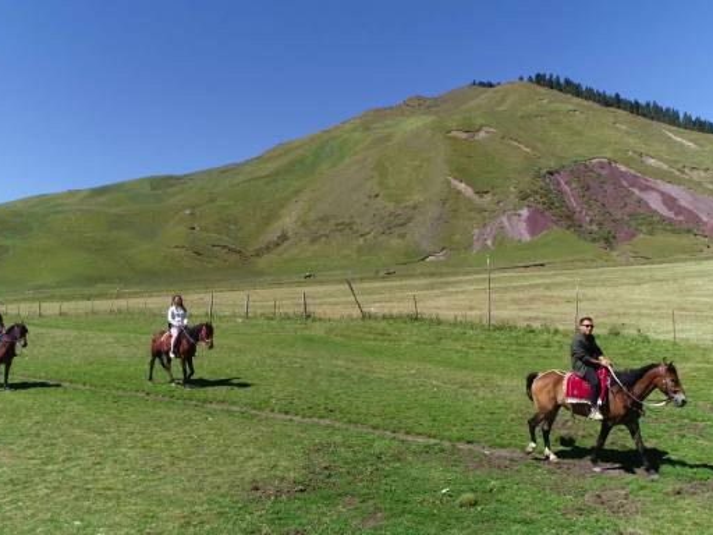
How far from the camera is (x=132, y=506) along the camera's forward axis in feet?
40.8

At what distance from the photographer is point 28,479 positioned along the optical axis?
1404 centimetres

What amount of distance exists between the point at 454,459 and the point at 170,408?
1070cm

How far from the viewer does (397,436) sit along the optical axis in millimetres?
17756

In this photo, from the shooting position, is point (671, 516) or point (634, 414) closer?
point (671, 516)

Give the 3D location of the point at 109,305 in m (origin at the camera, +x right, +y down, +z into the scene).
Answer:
(-29.99, 4.68, 73.97)

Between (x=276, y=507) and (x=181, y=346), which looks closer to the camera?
(x=276, y=507)

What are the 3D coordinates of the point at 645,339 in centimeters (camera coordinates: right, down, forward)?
(1667, 415, 3440)

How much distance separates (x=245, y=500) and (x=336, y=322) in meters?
32.5

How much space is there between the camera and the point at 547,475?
14208 mm

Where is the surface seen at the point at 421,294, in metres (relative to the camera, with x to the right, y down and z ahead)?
(7.40, 3.12, 68.59)

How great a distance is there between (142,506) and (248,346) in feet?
82.0

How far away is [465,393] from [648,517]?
1197 cm

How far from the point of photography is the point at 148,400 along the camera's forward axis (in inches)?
894

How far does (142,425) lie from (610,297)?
4800cm

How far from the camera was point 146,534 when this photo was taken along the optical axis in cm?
1115

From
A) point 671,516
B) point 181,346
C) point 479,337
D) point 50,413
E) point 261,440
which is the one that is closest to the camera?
point 671,516

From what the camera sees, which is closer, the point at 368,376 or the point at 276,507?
the point at 276,507

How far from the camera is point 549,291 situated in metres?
62.7

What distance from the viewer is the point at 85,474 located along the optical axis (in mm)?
14425

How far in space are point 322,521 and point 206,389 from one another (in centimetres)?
1409

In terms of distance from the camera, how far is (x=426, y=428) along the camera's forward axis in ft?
60.7

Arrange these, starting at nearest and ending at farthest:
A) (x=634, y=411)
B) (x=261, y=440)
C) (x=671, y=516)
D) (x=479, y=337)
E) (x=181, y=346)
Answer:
(x=671, y=516), (x=634, y=411), (x=261, y=440), (x=181, y=346), (x=479, y=337)
